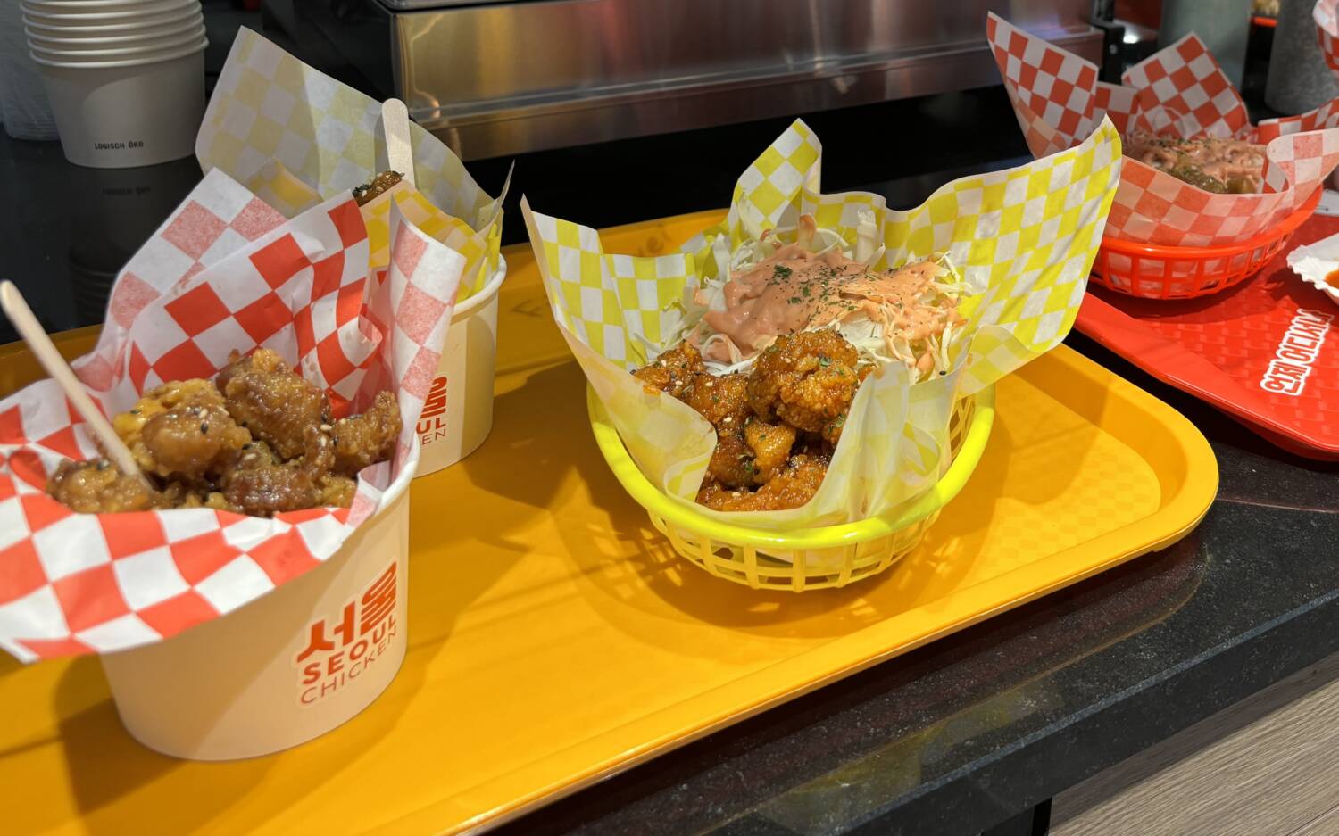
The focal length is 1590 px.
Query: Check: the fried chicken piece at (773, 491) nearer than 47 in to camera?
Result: yes
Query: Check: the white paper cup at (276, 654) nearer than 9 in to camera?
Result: no
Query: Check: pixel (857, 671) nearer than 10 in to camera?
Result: no
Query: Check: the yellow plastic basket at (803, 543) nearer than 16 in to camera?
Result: no
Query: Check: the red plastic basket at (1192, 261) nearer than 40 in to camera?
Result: yes
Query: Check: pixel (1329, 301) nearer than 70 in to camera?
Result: yes
